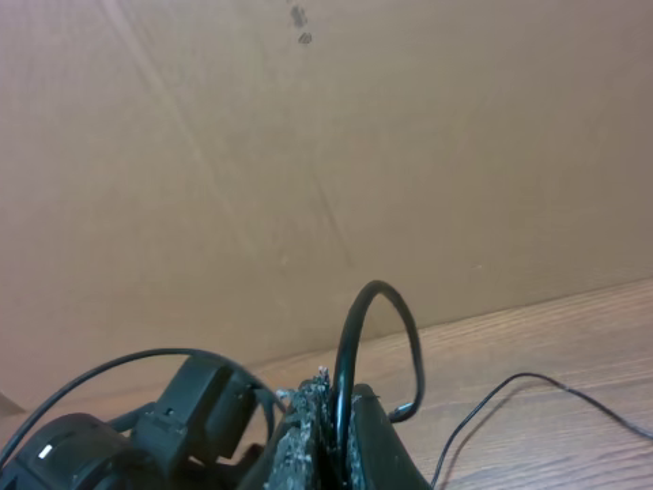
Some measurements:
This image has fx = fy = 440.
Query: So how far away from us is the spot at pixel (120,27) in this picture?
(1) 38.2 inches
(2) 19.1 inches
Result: 2
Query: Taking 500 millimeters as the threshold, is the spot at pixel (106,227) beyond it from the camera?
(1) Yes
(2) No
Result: 1
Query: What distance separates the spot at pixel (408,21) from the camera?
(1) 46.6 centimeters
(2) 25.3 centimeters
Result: 1
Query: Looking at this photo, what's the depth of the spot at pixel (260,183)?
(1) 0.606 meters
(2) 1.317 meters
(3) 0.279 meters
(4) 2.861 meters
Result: 1
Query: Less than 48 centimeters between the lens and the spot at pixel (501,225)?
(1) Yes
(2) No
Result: 2
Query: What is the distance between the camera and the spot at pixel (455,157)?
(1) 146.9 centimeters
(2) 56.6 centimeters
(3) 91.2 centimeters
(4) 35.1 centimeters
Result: 2
